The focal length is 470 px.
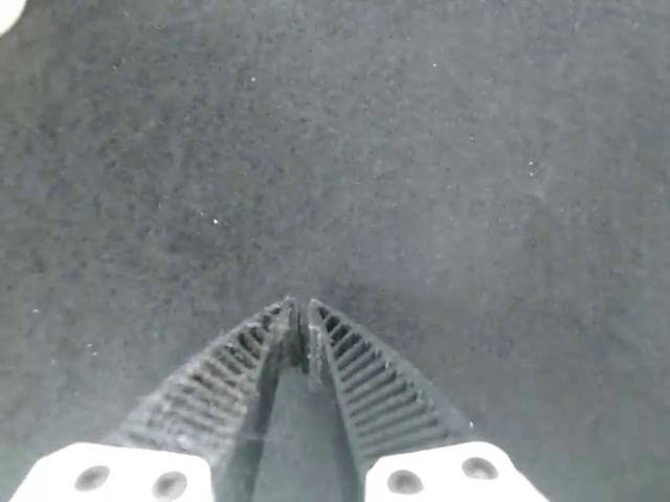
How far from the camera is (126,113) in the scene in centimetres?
13.9

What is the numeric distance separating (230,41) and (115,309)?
0.276ft

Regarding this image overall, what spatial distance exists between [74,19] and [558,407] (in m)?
0.179

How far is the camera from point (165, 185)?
0.136 m

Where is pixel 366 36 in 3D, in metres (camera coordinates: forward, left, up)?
(0.143, -0.011, 0.062)

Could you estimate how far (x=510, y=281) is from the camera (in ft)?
0.449

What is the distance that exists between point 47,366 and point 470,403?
0.381 feet

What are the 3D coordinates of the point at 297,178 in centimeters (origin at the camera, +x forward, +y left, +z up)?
(13.8, 0.9, 1.9)

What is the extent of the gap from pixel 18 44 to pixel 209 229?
80mm

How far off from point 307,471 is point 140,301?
0.064 meters

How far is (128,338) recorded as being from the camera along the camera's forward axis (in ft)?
0.430

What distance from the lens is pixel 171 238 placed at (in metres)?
0.134

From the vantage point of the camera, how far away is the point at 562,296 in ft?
0.449

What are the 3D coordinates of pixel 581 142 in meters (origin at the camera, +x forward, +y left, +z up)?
(0.141, -0.075, 0.030)

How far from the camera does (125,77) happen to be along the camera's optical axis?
0.140m

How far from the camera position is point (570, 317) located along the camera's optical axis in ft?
0.447

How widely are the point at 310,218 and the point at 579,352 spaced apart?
0.280 ft

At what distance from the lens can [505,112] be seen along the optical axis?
141mm
